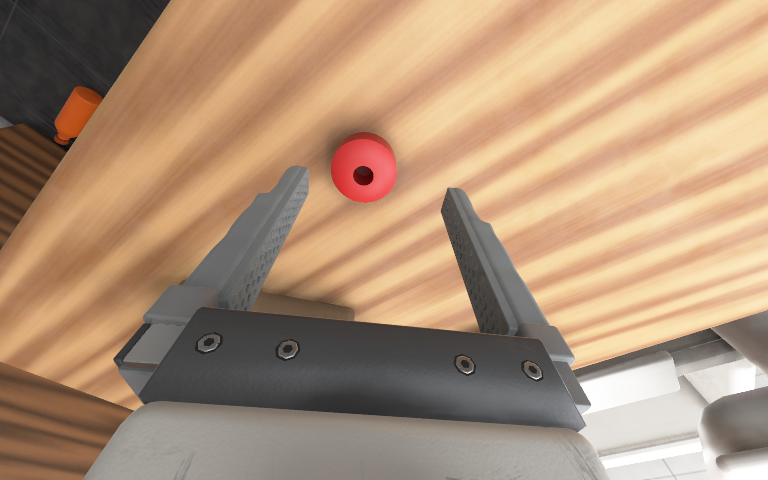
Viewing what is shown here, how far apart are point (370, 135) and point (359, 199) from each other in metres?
0.05

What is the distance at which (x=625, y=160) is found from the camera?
231 millimetres

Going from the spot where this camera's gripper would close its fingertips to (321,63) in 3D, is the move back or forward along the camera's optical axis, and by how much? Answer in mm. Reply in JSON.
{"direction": "forward", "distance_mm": 27}

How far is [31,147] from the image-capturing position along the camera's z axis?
0.94 metres

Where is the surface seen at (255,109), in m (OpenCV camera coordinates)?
(-0.097, -0.099, 0.209)

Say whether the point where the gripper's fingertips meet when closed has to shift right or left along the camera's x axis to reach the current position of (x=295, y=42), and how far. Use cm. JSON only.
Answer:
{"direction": "left", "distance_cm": 5.6}

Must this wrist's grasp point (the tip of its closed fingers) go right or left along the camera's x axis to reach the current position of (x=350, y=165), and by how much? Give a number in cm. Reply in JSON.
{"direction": "left", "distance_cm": 2.1}

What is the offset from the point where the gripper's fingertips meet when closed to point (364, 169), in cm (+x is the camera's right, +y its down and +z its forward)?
(-1.2, -2.9, 6.5)

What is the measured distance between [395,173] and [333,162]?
0.159 ft

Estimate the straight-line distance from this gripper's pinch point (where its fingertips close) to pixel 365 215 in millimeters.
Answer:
98

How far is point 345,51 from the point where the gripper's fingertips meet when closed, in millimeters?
103

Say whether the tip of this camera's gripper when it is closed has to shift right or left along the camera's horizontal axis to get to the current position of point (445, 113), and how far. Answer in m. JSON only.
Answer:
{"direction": "right", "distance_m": 0.051}

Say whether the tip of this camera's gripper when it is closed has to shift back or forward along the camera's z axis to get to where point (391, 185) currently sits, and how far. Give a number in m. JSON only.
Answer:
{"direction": "forward", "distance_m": 0.056}

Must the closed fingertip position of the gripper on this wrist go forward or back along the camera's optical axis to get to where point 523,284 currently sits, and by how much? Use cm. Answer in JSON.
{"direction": "back", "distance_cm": 6.6}

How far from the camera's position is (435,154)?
229 mm

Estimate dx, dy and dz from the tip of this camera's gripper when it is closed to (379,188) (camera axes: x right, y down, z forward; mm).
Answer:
(0, -11, 53)

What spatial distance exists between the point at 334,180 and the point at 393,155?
5.0 centimetres

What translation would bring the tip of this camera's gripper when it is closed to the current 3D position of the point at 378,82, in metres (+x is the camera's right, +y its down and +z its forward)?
(0.000, -0.083, 0.033)

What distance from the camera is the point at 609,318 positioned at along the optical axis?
1.140 feet

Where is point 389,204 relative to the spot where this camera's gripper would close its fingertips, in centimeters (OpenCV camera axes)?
(0.9, -0.3, 9.0)
